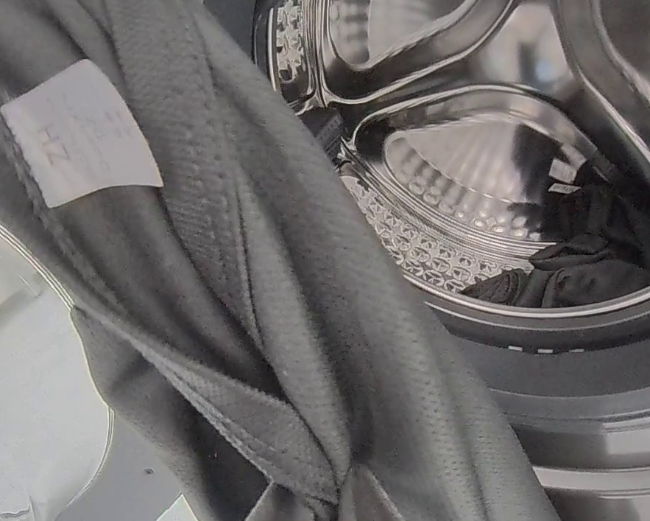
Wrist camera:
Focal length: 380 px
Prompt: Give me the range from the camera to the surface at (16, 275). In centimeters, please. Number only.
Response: 19.4

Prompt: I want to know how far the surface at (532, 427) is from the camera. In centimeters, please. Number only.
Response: 20.1

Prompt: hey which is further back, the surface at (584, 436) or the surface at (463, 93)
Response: surface at (463, 93)

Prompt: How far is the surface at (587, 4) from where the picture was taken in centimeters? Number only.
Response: 26.6

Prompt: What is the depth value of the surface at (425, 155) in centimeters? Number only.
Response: 47.1

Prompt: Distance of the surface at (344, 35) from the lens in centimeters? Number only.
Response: 43.0

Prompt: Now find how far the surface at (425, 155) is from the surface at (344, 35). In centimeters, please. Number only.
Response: 18.3

